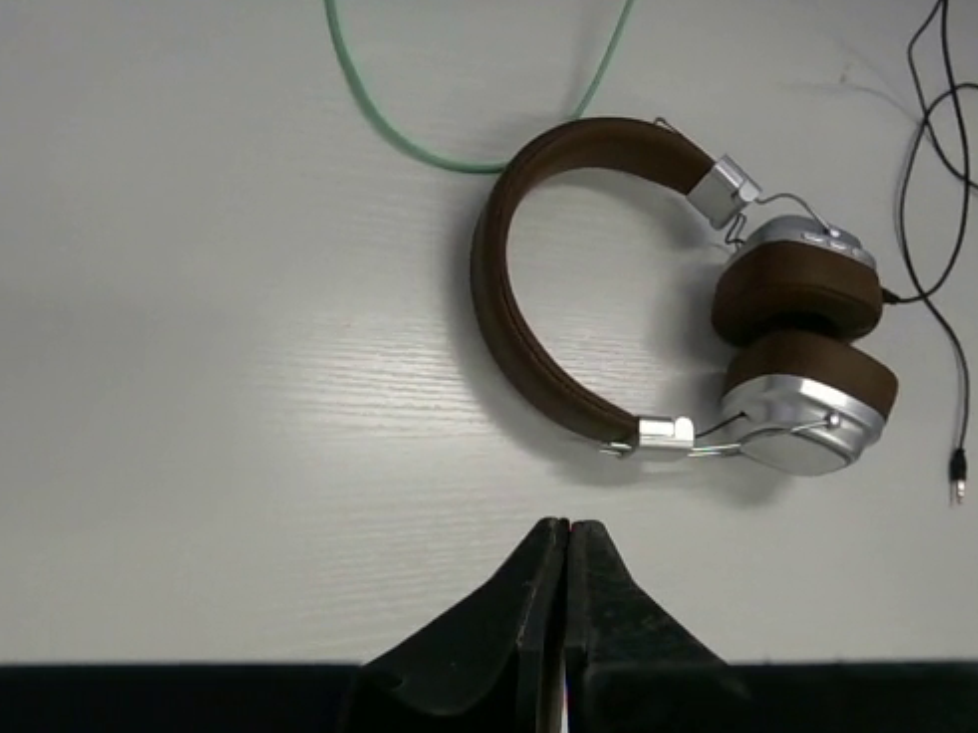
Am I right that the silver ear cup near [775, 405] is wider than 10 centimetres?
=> no
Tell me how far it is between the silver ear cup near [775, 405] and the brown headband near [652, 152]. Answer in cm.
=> roughly 13.5 centimetres
